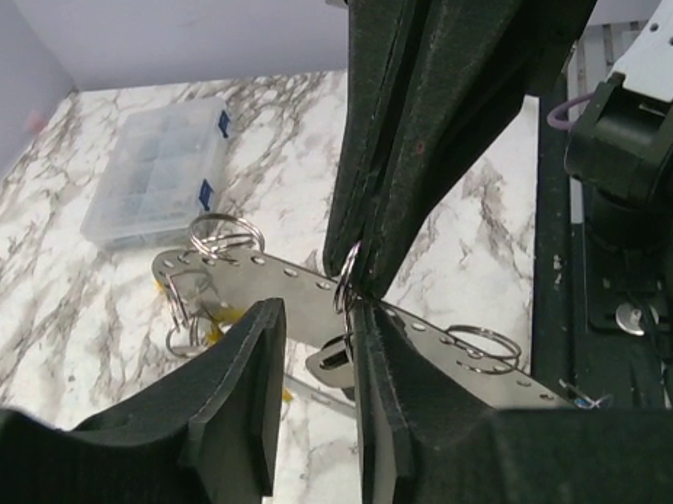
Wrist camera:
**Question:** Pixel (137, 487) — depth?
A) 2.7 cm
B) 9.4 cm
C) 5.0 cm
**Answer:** C

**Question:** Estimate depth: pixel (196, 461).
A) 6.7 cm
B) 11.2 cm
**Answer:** A

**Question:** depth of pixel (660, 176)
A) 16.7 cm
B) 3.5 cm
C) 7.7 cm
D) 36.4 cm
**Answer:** D

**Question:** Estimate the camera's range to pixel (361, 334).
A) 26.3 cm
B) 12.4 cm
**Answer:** B

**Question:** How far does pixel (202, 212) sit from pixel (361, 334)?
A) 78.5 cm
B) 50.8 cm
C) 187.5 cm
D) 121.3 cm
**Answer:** B

